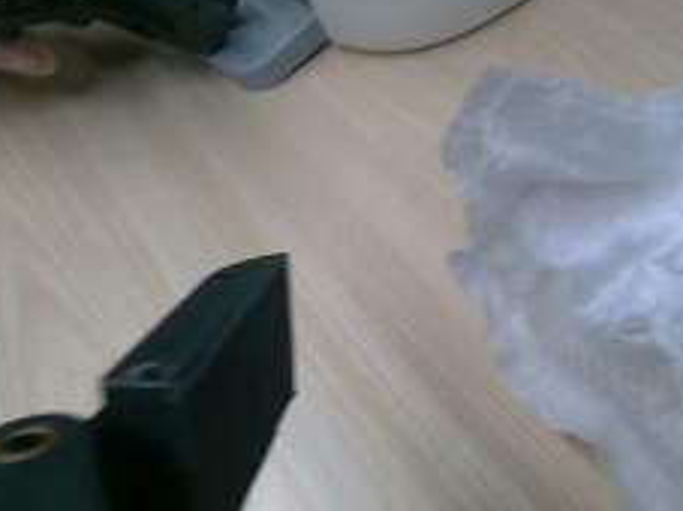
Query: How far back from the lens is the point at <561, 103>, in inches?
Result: Around 4.7 in.
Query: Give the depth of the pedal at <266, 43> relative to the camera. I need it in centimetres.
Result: Around 24.1 cm.
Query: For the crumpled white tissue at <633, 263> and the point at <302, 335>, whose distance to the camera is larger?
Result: The point at <302, 335>.
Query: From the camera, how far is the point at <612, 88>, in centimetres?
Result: Around 20.1 cm.
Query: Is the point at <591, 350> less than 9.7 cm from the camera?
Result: No.
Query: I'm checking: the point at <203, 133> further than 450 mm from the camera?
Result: No.
